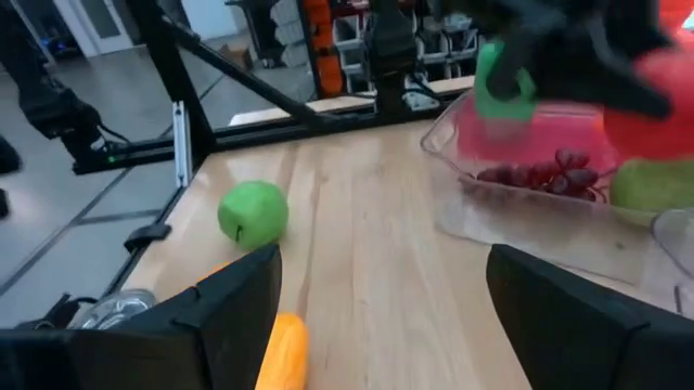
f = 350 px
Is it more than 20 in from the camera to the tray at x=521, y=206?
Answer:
no
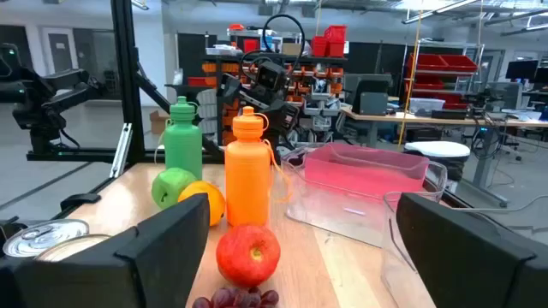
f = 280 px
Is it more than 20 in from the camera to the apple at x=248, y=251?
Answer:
no
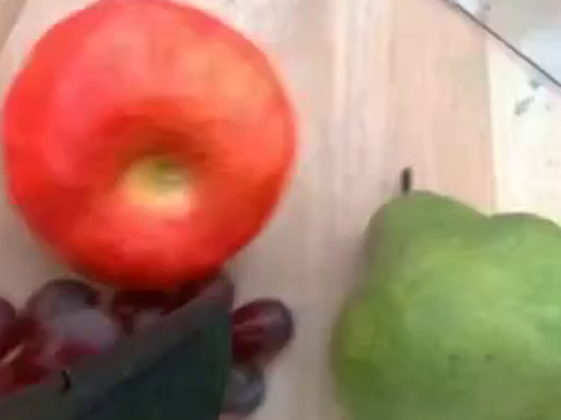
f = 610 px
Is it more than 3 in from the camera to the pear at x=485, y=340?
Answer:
yes
